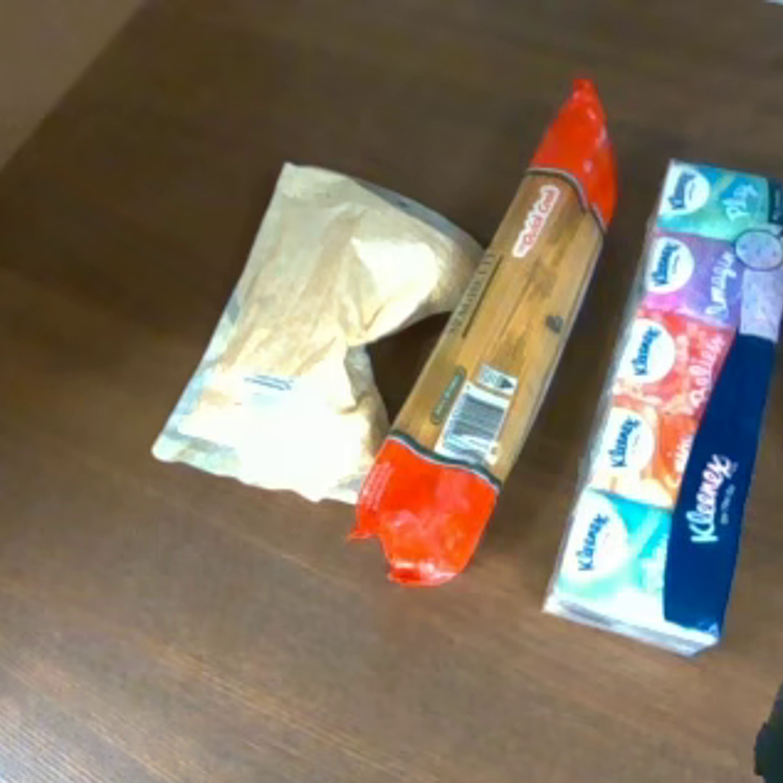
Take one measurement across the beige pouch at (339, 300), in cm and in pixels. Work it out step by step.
Real span ≈ 19.8 cm
Edge pixels: (254, 486), (390, 192)
Span in the image = √((390 - 254)² + (486 - 192)²) = 324 px
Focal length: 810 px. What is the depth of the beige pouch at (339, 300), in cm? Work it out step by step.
Depth = focal length · real span / span in the image = 810 · 19.8 / 324 = 49.5 cm
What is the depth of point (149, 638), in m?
0.434
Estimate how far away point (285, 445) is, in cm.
45.2
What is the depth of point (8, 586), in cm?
45.9
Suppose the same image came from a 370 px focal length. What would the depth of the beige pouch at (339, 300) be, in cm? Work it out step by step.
Depth = focal length · real span / span in the image = 370 · 19.8 / 324 = 22.6 cm
